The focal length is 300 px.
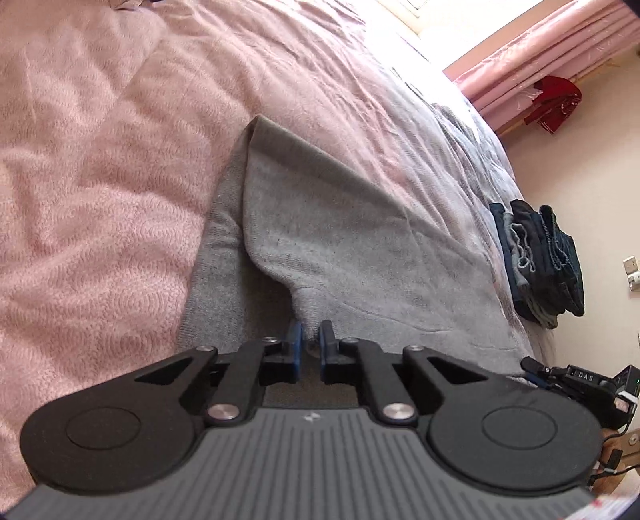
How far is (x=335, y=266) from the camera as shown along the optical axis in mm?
233

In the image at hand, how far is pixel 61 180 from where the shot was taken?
15.1 cm

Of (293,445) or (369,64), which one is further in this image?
(369,64)

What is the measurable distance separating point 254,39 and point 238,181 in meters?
0.269

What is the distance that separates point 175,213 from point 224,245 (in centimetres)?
4.4

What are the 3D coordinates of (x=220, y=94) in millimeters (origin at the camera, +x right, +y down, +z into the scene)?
(-88, -158, 250)

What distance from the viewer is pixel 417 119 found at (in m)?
0.517

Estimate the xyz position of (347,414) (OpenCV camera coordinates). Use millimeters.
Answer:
(8, 35, 61)

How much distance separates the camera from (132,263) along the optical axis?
16.3cm

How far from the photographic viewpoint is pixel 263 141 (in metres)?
0.242

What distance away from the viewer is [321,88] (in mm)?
367

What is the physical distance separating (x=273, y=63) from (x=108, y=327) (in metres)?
0.339

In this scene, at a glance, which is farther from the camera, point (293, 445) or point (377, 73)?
point (377, 73)

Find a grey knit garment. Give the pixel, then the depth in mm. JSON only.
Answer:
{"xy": [320, 224], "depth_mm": 246}

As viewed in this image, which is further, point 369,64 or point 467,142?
point 467,142

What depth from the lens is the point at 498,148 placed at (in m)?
0.942

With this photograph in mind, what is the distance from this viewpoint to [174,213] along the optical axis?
0.648 ft

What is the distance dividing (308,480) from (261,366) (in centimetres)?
4.7

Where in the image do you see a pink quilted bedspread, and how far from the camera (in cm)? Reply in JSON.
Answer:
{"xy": [100, 180], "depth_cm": 17.3}
